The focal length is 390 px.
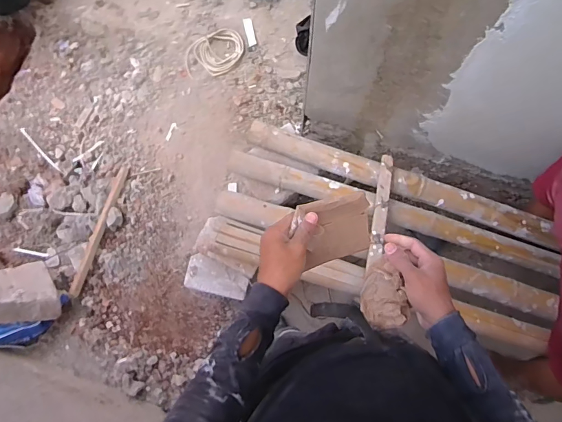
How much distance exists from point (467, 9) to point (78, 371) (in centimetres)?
151.5

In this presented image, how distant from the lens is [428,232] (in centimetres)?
113.0

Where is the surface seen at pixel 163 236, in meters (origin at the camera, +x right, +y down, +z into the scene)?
(-0.449, 0.096, 1.525)

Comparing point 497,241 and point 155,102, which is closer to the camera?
point 497,241

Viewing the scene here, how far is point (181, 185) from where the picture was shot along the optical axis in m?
1.601

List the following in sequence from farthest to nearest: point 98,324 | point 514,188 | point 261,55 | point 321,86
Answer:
point 261,55, point 98,324, point 514,188, point 321,86

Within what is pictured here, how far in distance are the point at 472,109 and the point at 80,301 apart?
1.448 meters

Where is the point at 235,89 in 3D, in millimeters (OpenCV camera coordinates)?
(-190, -525, 1662)

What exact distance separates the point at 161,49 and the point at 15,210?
3.287 ft

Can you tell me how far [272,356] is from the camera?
58.9cm

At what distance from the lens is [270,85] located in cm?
163.1

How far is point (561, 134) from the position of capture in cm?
100.6

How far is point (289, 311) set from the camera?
1.420 meters

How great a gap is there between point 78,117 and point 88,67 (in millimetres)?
288

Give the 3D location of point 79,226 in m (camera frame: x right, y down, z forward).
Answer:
(-0.796, 0.060, 1.582)

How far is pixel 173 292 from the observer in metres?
1.437

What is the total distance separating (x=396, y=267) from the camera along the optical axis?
21.47 inches

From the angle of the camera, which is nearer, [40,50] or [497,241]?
[497,241]

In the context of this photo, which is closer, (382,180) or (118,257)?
(382,180)

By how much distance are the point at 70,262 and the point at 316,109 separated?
113.3cm

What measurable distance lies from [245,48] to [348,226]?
1373 mm

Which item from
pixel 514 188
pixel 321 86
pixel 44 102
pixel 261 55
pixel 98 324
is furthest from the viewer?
pixel 44 102

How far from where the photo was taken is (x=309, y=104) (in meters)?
1.234
